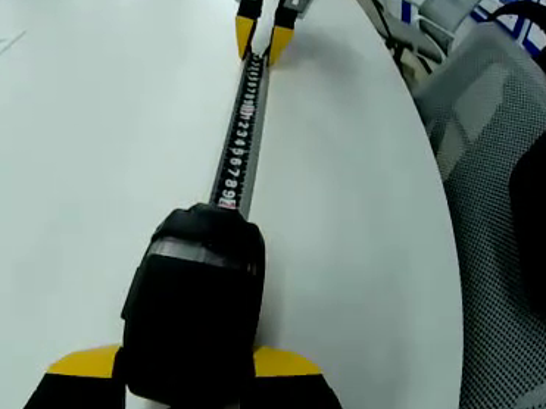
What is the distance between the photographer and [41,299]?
0.148 metres

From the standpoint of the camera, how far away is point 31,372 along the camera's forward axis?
0.122 m

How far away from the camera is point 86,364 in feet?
0.250

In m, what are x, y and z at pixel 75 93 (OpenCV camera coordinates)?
(-0.196, -0.118, 0.258)

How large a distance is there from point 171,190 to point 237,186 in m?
0.048

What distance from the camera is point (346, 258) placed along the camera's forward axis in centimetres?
21.8

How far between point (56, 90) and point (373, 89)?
1.215 ft

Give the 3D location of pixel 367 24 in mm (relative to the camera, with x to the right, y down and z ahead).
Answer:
(206, -341, 517)

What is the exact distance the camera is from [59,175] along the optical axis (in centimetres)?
20.0

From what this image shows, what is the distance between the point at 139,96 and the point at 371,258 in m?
0.252

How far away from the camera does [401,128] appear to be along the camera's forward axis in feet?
1.061

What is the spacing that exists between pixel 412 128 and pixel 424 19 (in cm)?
199.9

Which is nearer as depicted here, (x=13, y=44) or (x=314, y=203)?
(x=314, y=203)

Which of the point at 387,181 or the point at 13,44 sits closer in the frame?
the point at 387,181

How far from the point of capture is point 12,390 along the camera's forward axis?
110 mm

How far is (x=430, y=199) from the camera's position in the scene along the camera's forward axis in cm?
27.3

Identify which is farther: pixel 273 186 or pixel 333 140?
pixel 333 140

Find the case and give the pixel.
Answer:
(195, 305)
